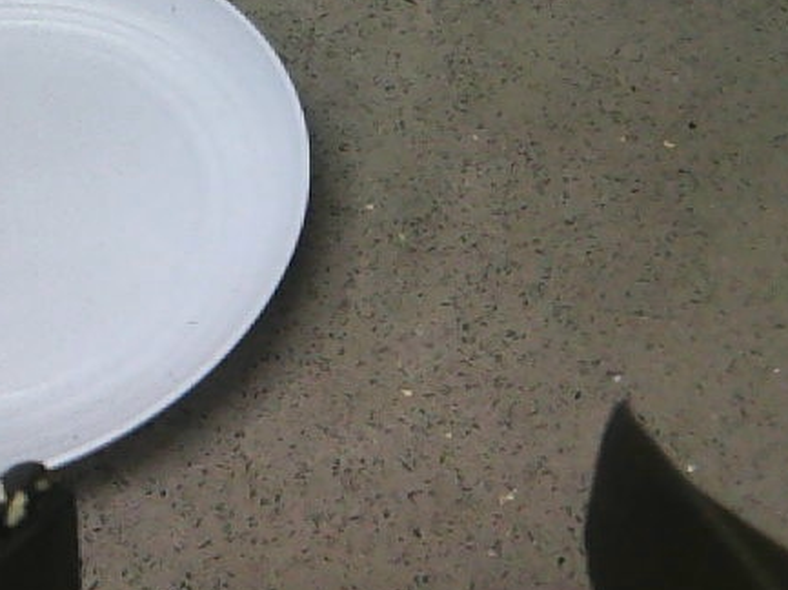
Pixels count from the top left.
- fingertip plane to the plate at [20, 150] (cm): 23.1
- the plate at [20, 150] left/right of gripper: left
